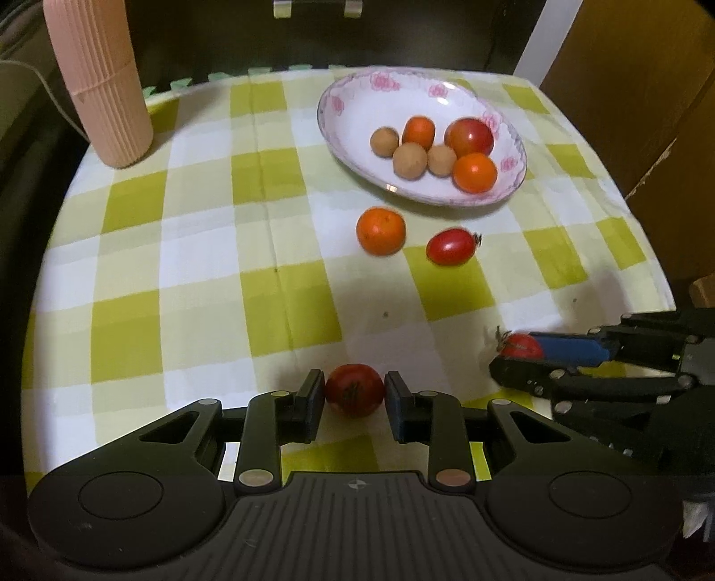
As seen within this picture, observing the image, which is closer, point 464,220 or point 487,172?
point 487,172

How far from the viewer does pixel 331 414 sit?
0.178 meters

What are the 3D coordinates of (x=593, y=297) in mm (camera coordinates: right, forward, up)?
(206, 239, 4)

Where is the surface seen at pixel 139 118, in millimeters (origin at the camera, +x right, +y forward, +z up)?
(-178, 199, 150)

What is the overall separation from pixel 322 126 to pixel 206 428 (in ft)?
0.724

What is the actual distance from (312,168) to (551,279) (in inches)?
8.37

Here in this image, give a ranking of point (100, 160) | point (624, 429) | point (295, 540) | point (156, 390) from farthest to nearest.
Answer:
point (100, 160), point (156, 390), point (624, 429), point (295, 540)

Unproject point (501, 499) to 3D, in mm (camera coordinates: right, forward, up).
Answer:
(27, 51, -37)

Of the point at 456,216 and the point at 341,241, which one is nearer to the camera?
the point at 341,241

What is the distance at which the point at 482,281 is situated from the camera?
23.0cm

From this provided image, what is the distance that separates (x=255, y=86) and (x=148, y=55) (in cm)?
14.0

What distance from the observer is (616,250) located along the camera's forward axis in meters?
0.265

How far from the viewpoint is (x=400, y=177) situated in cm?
24.7

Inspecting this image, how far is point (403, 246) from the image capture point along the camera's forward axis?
232mm

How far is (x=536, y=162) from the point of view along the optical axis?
29.5 centimetres

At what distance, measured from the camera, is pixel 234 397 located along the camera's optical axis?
0.173 metres

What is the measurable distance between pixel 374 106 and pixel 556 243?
20.8 cm

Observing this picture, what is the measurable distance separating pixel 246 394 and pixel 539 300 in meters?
0.216

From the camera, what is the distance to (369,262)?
222 mm

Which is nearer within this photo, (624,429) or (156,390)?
(624,429)

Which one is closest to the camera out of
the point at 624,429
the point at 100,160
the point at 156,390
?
the point at 624,429

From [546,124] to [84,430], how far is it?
0.537 m

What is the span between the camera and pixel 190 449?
0.066 m
